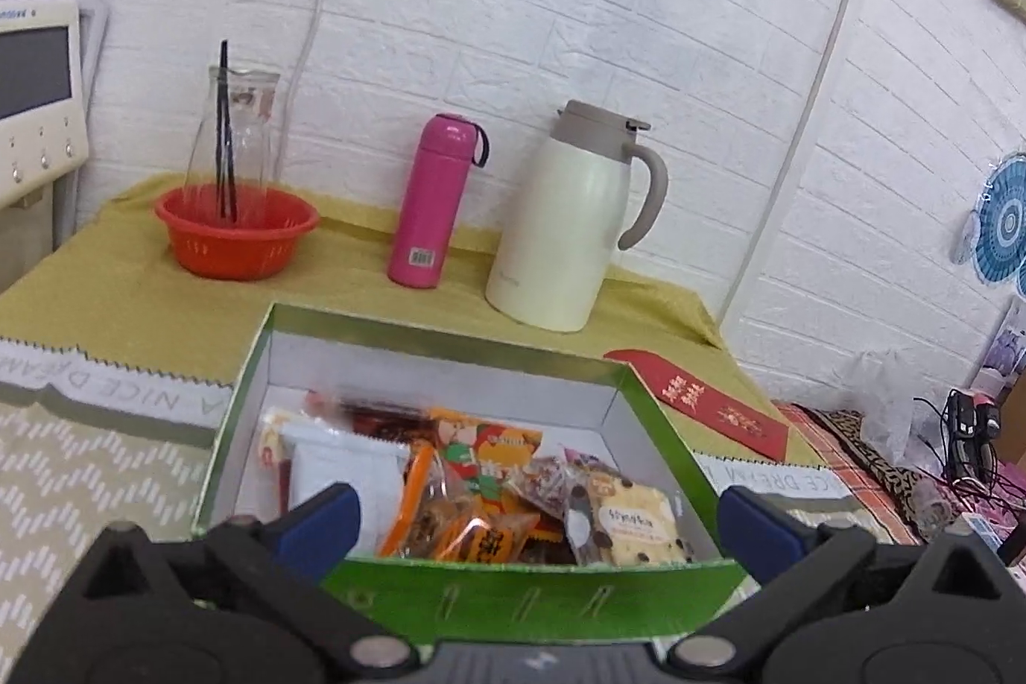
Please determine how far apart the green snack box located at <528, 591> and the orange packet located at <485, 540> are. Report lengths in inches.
1.2 in.

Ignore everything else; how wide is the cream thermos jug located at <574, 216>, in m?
0.144 m.

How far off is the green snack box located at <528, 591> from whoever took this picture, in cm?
22.9 cm.

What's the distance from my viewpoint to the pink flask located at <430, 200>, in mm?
584 mm.

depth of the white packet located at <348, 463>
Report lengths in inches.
11.1 in.

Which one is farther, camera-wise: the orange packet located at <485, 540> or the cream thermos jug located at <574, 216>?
The cream thermos jug.

